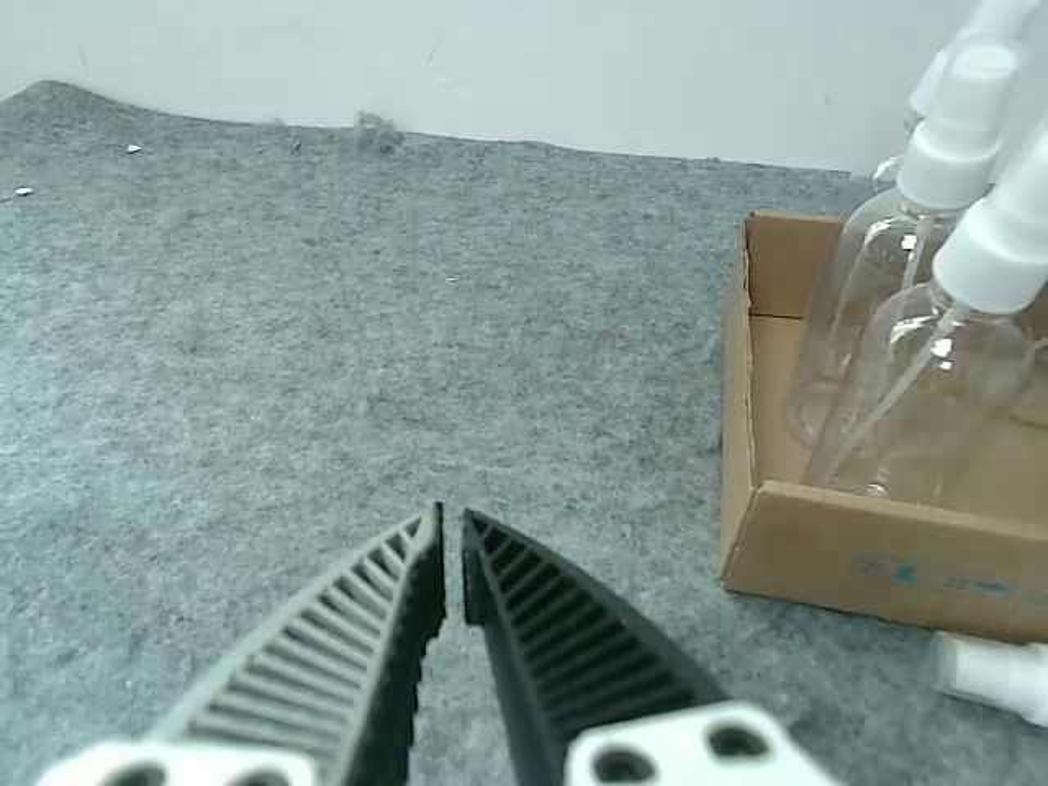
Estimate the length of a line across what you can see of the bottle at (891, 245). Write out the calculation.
Physical size ≈ 13.7 cm
Opposite edges: (786, 416), (1015, 47)
Size in the image = √((1015 − 786)² + (416 − 47)²) = 434 px
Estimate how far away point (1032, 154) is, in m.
0.16
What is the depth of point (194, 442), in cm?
27.6
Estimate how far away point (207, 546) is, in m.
0.25
